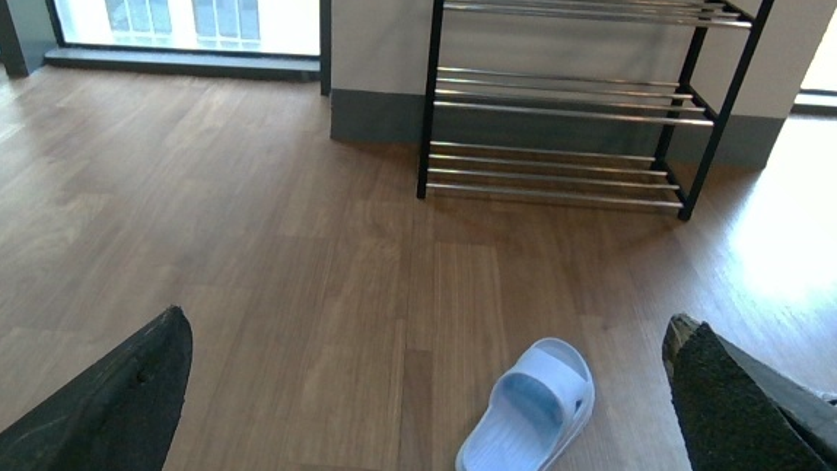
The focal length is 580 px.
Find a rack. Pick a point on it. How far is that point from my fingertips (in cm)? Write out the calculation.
Where the fingertips would meet: pixel (419, 326), depth: about 10.2 cm
Rack: pixel (452, 166), depth: about 118.1 cm
Forward = object depth - fingertip depth = 118.1 - 10.2 = 107.9 cm
Right of the fingertips: about 16.1 cm
Down from the fingertips: about -9.6 cm
Total distance = sqrt(forward^2 + right^2 + down^2) = sqrt(107.9^2 + 16.1^2 + (-9.6)^2) = 109.5 cm
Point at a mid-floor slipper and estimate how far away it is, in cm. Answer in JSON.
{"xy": [540, 407], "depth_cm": 64.9}
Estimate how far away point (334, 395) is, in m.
0.71
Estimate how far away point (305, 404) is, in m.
0.70
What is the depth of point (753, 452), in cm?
7.8
